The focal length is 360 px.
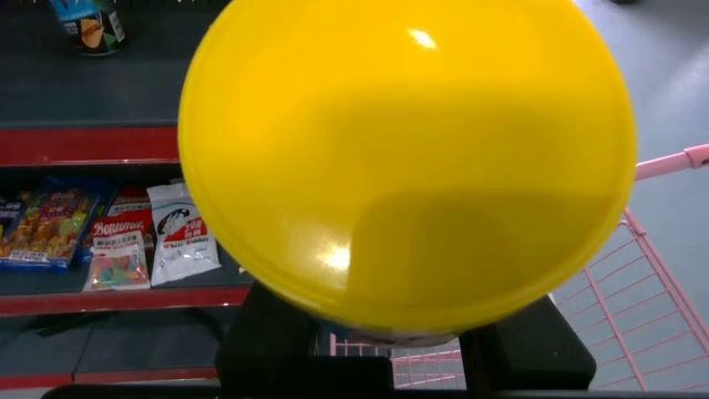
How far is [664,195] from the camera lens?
4.803ft

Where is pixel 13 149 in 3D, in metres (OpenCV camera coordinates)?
(-0.373, -0.060, 0.391)

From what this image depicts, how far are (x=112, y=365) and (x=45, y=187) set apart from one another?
521 millimetres

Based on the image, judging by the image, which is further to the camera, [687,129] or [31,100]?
[687,129]

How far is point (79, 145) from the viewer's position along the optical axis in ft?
1.29

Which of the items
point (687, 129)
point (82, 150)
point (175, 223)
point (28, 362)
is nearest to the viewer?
point (82, 150)

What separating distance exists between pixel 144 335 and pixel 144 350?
0.04m

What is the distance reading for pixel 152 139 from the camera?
390 mm

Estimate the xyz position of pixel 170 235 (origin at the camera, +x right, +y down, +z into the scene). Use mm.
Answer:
(-379, 65, 736)

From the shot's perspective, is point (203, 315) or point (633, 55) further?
point (633, 55)

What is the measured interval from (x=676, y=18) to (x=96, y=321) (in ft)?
11.97

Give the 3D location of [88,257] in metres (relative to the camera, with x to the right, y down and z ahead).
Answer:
(-0.549, 0.110, 0.737)

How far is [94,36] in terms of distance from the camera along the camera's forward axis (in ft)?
1.49

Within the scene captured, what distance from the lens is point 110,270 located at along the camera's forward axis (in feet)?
2.35

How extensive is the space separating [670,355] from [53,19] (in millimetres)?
1700

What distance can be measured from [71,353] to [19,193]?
1.634 feet

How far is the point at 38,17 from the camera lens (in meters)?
0.55

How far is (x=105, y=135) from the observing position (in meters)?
0.39

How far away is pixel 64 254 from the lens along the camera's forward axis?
0.72 meters

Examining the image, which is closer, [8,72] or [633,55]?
[8,72]

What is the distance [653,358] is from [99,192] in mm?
1600

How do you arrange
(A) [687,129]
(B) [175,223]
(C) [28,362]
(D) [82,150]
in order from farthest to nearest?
(A) [687,129] > (C) [28,362] > (B) [175,223] > (D) [82,150]

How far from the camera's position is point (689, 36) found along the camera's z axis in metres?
2.32
